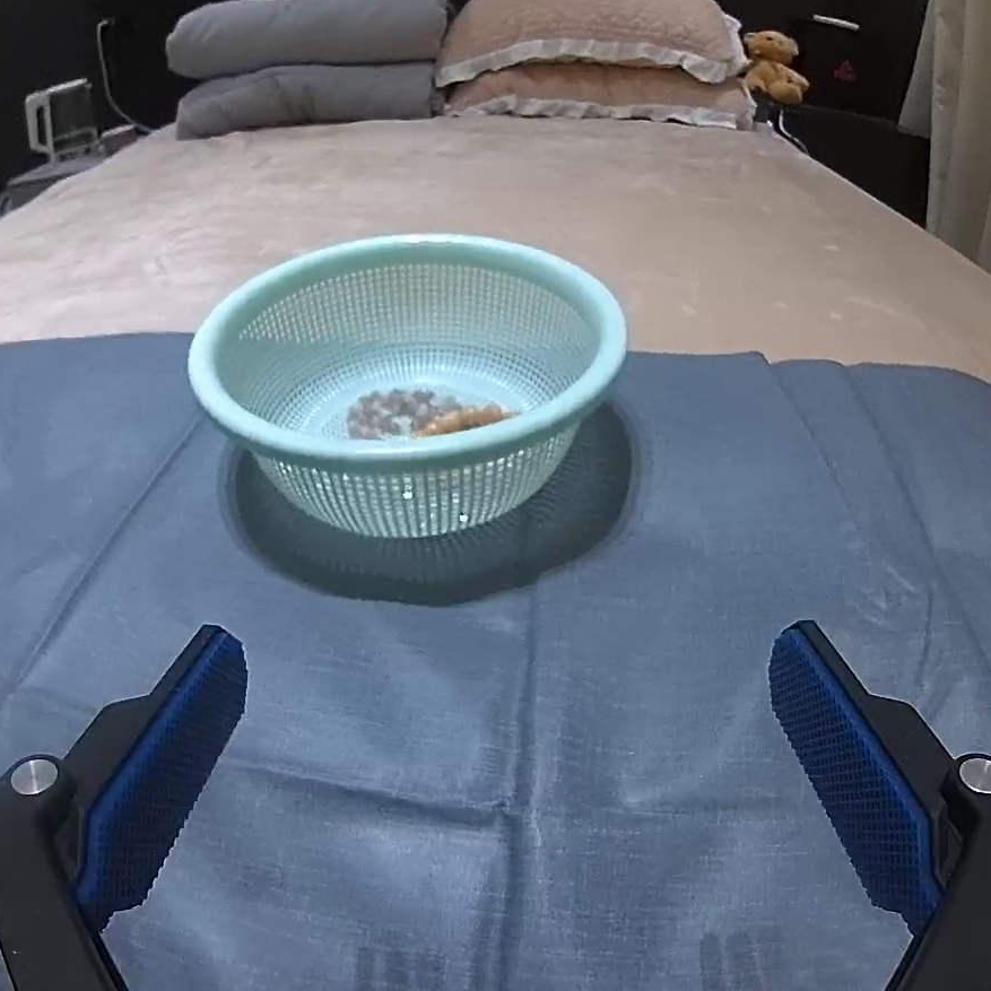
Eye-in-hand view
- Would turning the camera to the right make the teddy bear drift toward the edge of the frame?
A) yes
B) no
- B)
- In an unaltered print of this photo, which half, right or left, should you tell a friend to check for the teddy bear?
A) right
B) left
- A)
